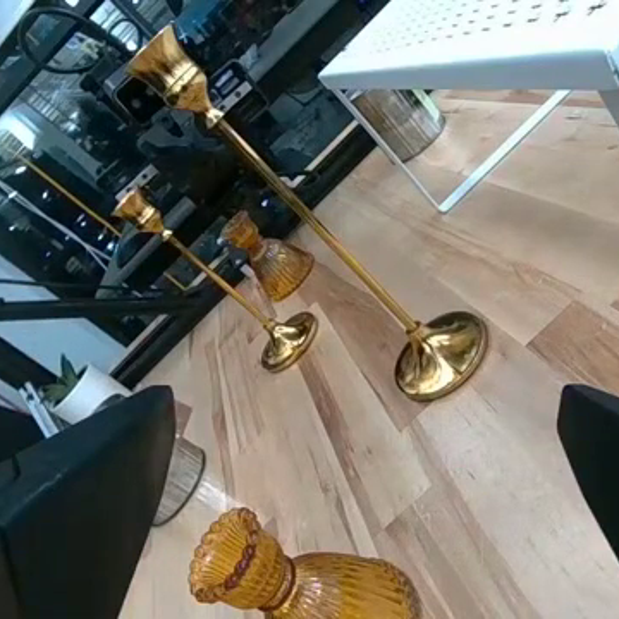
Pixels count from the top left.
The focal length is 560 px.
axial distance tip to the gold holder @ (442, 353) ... 22.2cm
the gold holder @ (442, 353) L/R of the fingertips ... right
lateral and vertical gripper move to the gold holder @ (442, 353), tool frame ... right 6.0cm; down 9.2cm
